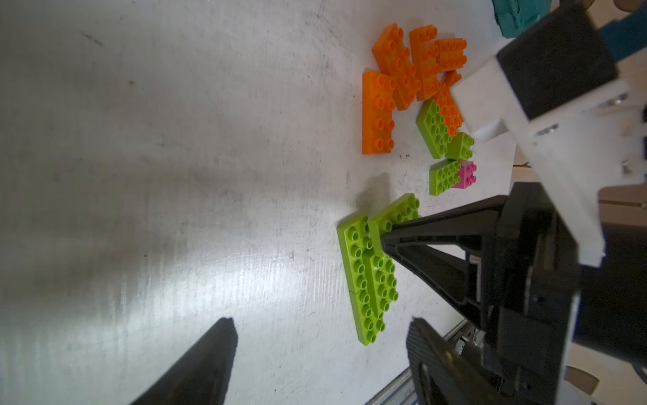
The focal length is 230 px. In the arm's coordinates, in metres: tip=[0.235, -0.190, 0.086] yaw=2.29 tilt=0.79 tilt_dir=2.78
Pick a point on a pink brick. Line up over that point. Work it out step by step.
Pink brick: at (466, 174)
Going straight down, the gripper lands at: (248, 272)
Offset right in the image: about 0.304 m
Offset up in the image: about 0.058 m
Image right, in the arm's axes = (cos(yaw), sin(yaw)) = (cos(2.29), sin(2.29)) = (-0.659, 0.752)
Image up, in the arm's axes = (-sin(yaw), cos(yaw)) = (-0.752, -0.659)
Move = offset right * image right + offset up * image up = 0.304 * (-0.659, 0.752) + 0.058 * (-0.752, -0.659) = (-0.244, 0.190) m
Goal = tip + move = (0.235, -0.190) + (-0.244, 0.190) = (-0.009, 0.000) m
Distance to move = sqrt((-0.244)^2 + 0.190^2) = 0.309 m
Lined up before moving (within 0.02 m)? 0.309 >= 0.02, so no
